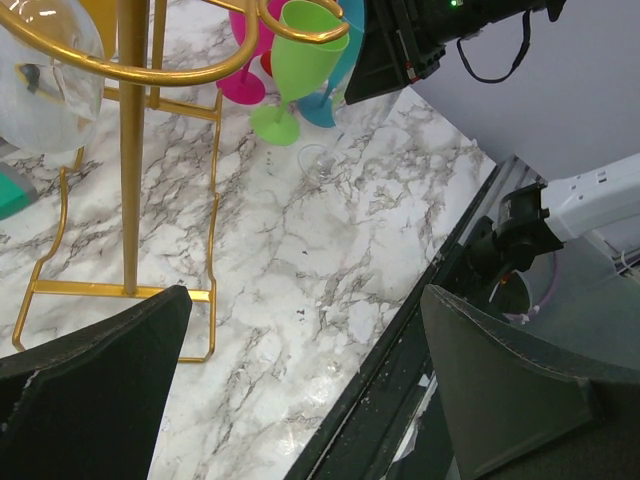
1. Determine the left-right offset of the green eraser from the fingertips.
left by 0.288 meters
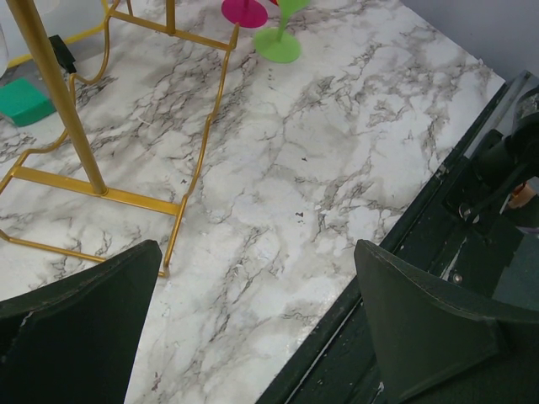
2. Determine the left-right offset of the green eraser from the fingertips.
left by 0.257 meters
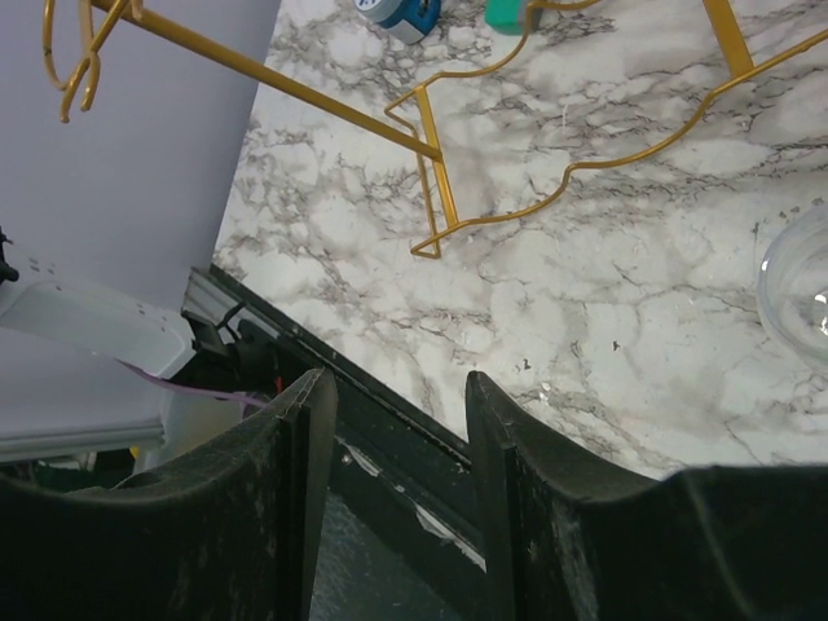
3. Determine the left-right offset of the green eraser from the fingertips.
right by 0.087 meters
